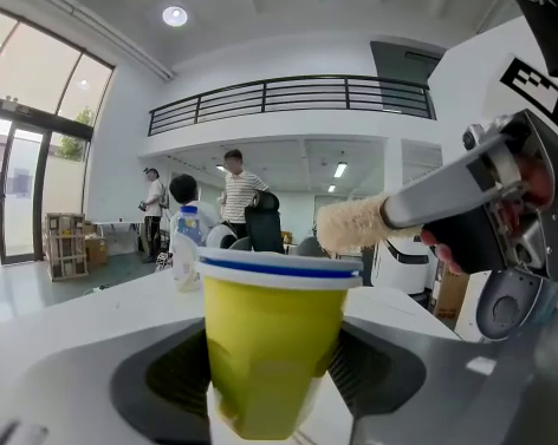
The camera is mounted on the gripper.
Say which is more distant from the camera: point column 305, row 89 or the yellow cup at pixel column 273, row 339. Point column 305, row 89
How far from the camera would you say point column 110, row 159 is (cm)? 287 centimeters
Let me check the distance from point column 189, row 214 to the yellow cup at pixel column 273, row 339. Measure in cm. 37 centimeters
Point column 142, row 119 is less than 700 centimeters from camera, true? Yes
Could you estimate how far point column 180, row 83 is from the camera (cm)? 360 centimeters
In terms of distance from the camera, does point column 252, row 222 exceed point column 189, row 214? Yes
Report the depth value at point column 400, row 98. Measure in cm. 264 centimeters
